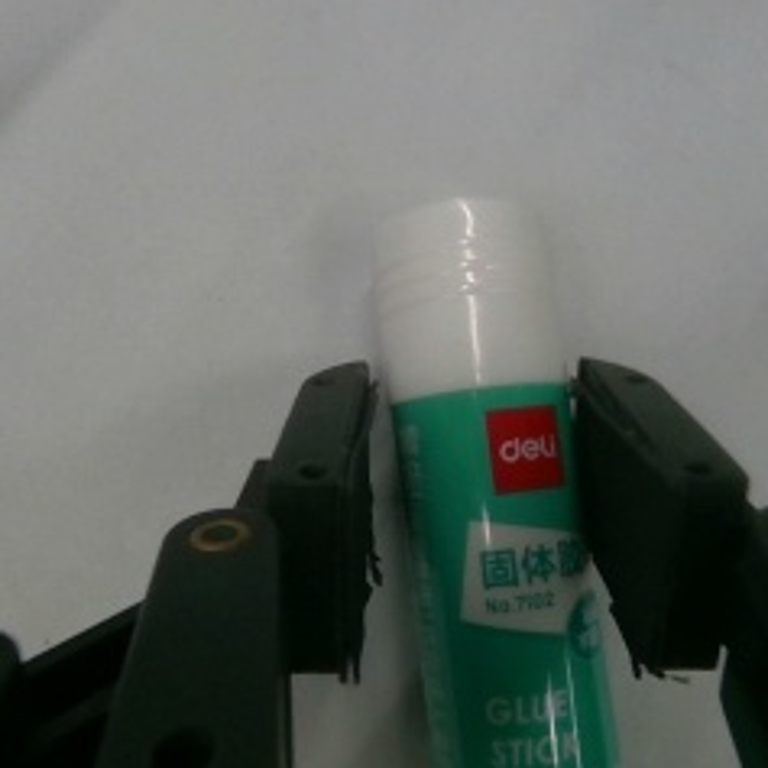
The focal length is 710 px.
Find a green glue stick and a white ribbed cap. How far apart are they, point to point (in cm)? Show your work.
Green glue stick: pixel (513, 665), depth ≈ 7.7 cm
White ribbed cap: pixel (461, 277), depth ≈ 8.6 cm
Offset across the image ≈ 4.4 cm
Depth offset = 8.6 - 7.7 = 0.9 cm
Straight-line distance = √(offset across the image² + depth offset²) = √(4.4² + 0.9²) = 4.5 cm
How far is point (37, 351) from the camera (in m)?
0.111
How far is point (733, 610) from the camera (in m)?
0.069
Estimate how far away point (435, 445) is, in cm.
8.9
